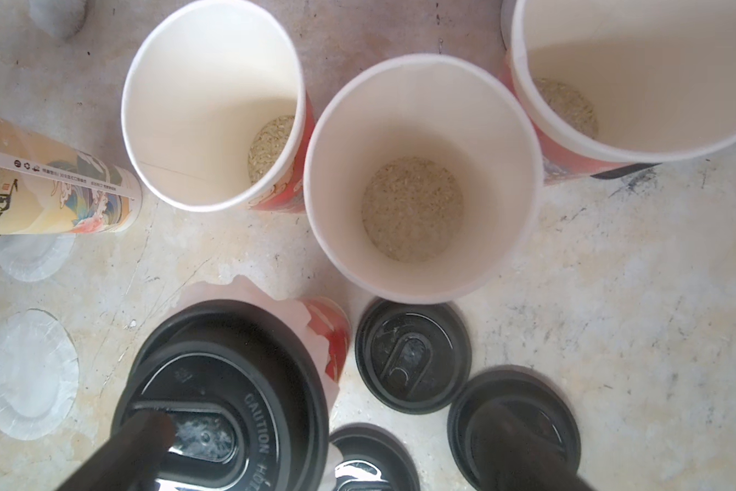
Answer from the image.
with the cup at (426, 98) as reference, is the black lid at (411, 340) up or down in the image down
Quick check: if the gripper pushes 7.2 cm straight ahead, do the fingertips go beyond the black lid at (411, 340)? No
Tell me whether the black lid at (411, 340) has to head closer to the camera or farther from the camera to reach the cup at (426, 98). closer
